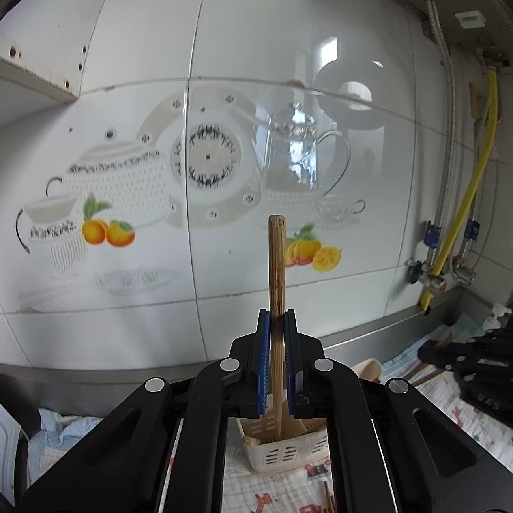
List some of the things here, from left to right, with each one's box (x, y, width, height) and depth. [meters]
1. white plastic basket: [236, 394, 93, 80], 0.216 m
2. blue cloth: [380, 313, 100, 70], 0.440 m
3. metal valve: [405, 260, 42, 36], 0.399 m
4. metal valve: [453, 266, 23, 20], 0.399 m

